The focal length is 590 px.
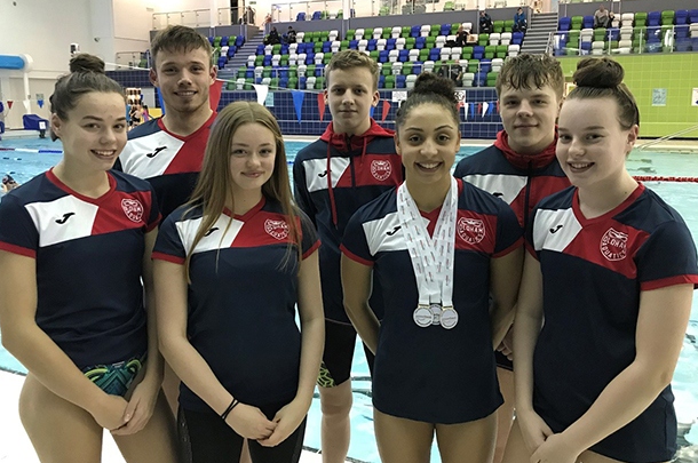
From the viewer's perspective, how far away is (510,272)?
1.72 meters

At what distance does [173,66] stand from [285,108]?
16760 mm

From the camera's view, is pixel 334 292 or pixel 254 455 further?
pixel 334 292

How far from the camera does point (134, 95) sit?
14.4 meters

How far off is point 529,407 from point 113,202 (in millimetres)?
1281

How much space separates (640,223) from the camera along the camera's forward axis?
4.60ft

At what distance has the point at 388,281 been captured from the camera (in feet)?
5.55

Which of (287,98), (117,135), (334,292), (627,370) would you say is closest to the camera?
(627,370)

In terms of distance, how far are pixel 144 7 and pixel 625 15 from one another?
1948 centimetres

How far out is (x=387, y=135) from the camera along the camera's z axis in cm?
233

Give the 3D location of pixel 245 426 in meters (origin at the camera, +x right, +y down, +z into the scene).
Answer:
(-0.28, 0.53, 1.60)

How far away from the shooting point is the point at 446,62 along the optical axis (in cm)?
1689

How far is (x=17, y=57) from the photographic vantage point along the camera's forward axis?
67.9 feet

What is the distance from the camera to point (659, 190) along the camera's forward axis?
8575 millimetres

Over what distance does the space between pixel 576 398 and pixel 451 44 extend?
18.7 metres

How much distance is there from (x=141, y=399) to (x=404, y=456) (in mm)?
768

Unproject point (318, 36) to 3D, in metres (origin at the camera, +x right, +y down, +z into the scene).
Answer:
(-1.12, -7.25, 21.88)

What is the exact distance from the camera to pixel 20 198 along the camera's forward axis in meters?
1.52

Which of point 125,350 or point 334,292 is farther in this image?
point 334,292

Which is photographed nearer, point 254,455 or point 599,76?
point 599,76

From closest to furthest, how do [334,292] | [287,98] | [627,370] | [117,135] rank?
1. [627,370]
2. [117,135]
3. [334,292]
4. [287,98]

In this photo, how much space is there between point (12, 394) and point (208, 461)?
1.88 meters

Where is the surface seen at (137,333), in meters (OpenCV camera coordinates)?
(-0.61, 0.29, 1.71)
